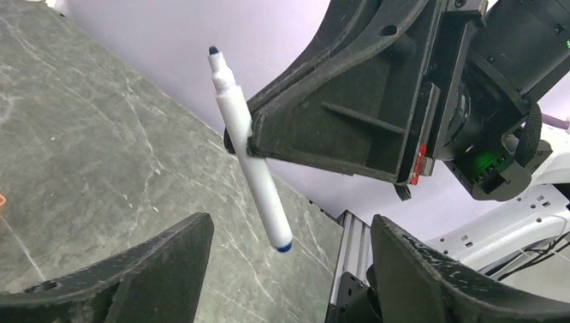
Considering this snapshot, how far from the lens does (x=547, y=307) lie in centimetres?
4.9

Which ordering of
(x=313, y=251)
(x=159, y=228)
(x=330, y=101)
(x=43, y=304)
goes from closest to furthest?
1. (x=43, y=304)
2. (x=330, y=101)
3. (x=159, y=228)
4. (x=313, y=251)

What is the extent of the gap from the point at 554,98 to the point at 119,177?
0.701 m

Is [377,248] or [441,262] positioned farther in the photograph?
[377,248]

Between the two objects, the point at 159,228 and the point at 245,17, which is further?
the point at 245,17

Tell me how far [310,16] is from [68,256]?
51.8 centimetres

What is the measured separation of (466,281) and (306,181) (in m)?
0.703

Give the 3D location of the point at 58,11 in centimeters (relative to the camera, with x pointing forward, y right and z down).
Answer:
(74.2, -43.4, -28.7)

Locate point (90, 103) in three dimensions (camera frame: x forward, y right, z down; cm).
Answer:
(57.1, -29.1, -8.7)

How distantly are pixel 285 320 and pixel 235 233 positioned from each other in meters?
0.144

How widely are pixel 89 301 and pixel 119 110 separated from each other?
1.932 ft

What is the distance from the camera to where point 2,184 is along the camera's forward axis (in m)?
0.396

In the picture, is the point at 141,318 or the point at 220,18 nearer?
the point at 141,318

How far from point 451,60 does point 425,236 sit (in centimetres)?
66.2

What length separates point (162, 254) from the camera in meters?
0.100

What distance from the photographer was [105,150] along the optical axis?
1.696 ft

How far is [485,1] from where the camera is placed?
0.168 metres

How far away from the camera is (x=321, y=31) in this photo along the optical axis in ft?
0.580

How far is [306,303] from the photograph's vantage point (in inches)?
20.31

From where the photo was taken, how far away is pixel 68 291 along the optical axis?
0.073 metres

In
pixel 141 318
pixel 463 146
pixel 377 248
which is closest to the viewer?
pixel 141 318

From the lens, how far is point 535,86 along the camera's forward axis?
0.233 meters

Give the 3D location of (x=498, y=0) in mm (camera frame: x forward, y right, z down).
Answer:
(230, 136, -102)
